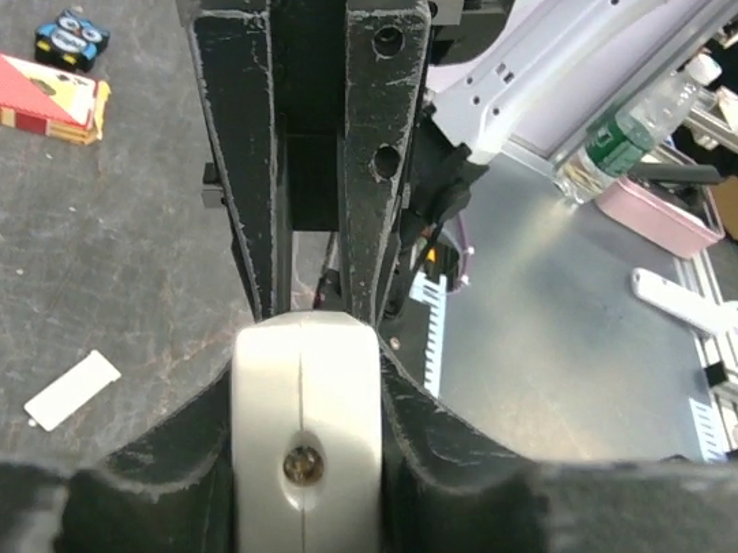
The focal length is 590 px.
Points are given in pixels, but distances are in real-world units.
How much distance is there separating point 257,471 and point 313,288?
46.4cm

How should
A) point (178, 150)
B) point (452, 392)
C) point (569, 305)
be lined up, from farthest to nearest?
point (569, 305) > point (178, 150) > point (452, 392)

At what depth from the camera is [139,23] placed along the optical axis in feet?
2.038

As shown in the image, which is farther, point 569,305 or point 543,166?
point 543,166

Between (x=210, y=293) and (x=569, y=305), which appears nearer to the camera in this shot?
(x=210, y=293)

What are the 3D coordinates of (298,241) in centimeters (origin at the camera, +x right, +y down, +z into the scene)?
(-6.9, -3.3, 55.8)

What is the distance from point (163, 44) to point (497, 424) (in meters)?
0.647

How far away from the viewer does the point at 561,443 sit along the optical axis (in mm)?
582

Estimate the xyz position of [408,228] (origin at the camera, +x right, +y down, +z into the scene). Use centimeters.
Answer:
(3.6, -4.6, 56.3)

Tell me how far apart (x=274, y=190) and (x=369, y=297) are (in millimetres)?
42

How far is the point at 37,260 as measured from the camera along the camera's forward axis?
1.385ft

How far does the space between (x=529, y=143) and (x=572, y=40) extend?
428 mm

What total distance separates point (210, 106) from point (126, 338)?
12.40 inches

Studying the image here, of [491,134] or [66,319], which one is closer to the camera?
[66,319]

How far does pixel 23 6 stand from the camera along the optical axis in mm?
552

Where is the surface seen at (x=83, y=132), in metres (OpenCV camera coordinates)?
(-0.247, -0.124, 0.488)

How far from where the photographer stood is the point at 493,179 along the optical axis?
30.89 inches

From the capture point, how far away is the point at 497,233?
722 mm

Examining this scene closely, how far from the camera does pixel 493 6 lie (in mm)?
278

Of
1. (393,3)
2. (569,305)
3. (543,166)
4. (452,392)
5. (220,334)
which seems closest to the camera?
(452,392)

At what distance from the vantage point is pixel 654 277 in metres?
0.797

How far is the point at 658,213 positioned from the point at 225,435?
895 mm

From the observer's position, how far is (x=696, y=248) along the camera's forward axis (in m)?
0.904
